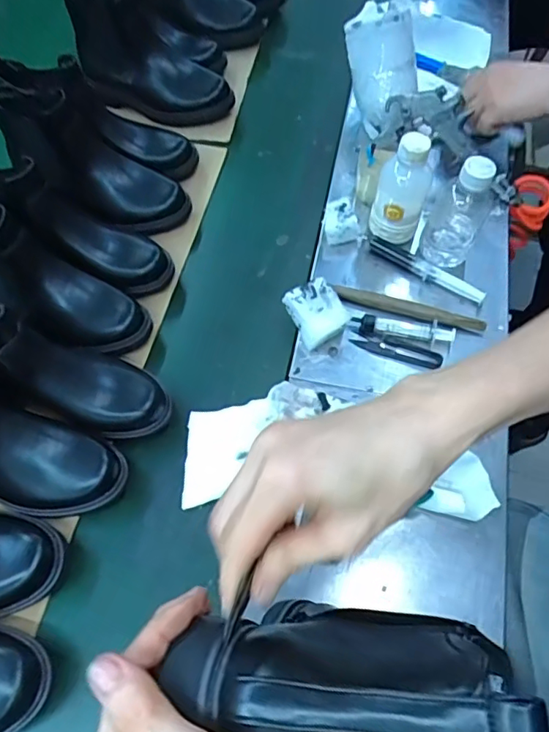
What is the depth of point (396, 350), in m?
0.593
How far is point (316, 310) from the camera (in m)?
0.583
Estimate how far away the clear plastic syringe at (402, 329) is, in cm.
60.0
